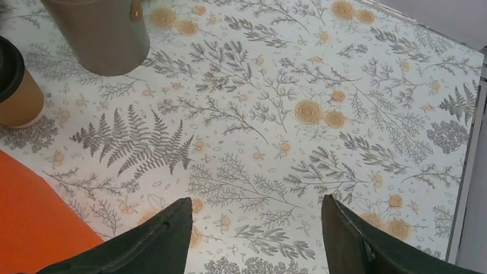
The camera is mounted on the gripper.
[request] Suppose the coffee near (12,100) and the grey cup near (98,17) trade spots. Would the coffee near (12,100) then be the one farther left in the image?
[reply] No.
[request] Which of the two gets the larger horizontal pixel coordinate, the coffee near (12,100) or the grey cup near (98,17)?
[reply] The grey cup.
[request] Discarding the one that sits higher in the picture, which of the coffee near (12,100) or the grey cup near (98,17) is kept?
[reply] The coffee.
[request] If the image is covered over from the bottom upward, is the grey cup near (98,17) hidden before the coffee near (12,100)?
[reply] No.
